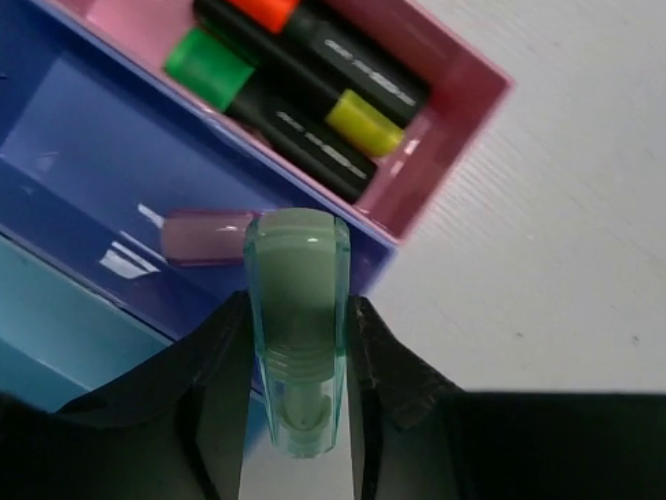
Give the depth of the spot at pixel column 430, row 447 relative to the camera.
4.1cm
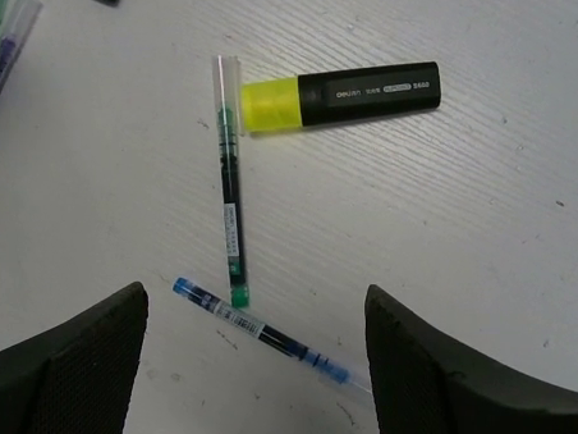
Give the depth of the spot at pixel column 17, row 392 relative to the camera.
7.3cm
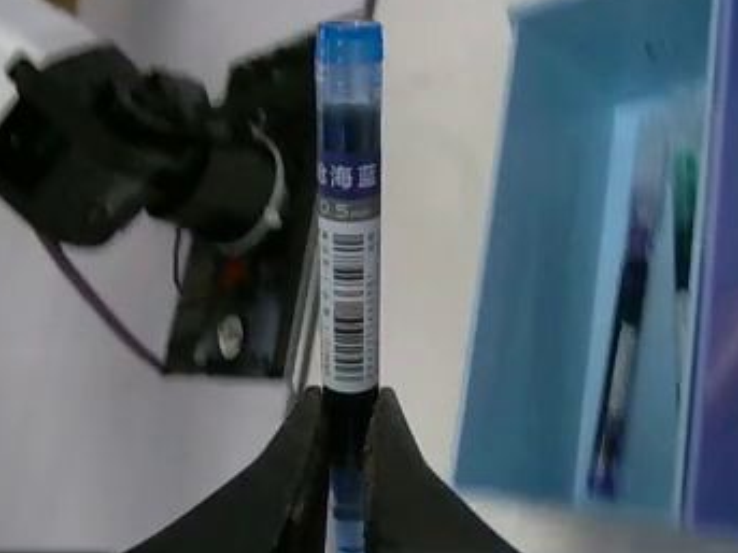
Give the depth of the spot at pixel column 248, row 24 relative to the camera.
56.6cm
